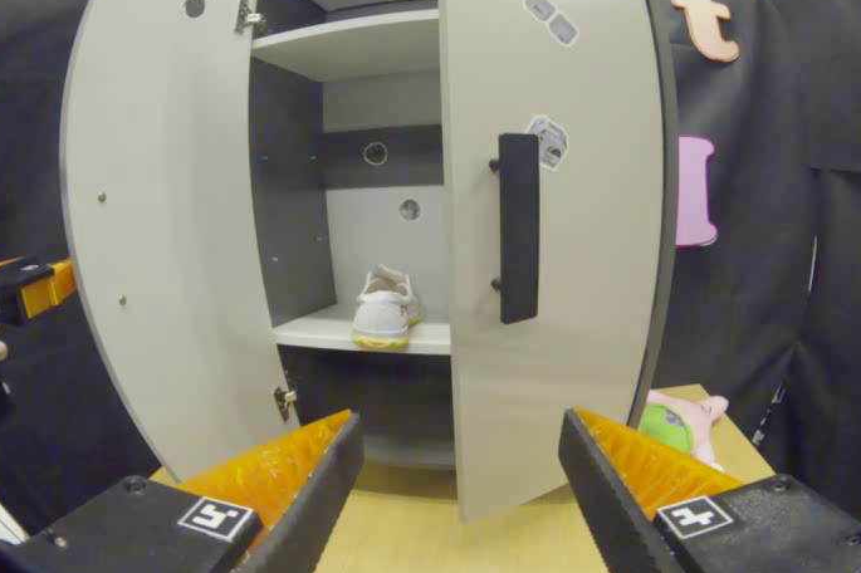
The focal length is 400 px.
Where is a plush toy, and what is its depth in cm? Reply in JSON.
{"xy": [675, 421], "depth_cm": 61.2}
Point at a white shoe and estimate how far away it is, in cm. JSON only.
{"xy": [390, 305], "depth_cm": 46.7}
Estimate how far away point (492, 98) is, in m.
0.28
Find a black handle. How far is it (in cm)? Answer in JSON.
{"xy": [518, 145], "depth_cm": 27.8}
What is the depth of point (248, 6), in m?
0.37
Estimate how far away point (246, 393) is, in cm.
42.7
